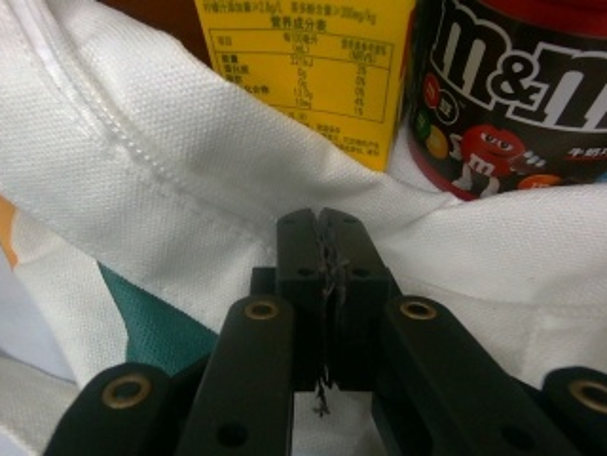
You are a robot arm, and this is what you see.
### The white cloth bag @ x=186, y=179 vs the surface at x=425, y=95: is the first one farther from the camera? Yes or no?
no

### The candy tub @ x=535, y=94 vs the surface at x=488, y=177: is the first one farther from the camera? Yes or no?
no

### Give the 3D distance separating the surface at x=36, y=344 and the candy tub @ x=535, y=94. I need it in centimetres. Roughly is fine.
Best guess: 14 cm.

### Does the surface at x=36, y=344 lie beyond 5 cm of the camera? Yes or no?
yes

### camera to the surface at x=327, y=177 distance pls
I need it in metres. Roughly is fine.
0.09 m or so.

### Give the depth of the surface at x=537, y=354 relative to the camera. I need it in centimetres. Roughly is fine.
Around 9 cm.

